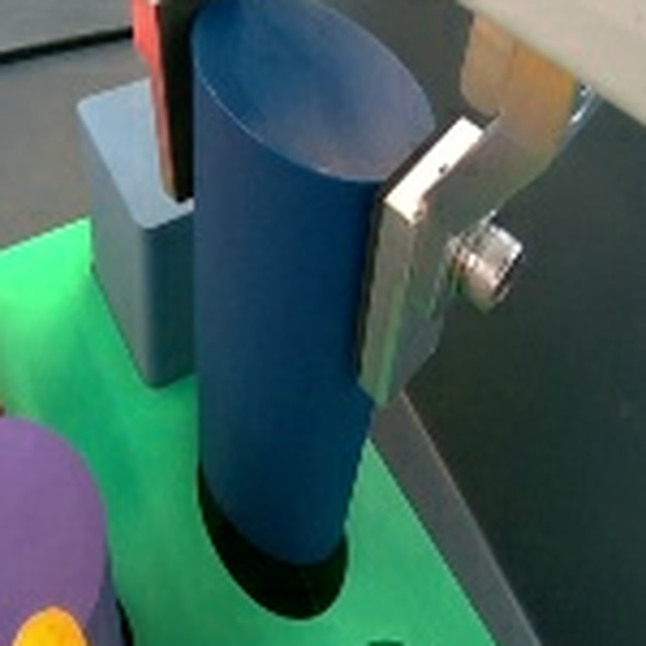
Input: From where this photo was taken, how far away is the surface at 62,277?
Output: 22.9 cm
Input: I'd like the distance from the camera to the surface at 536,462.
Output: 24.3 cm
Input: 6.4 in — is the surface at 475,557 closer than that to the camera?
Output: no
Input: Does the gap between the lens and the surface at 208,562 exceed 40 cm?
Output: no
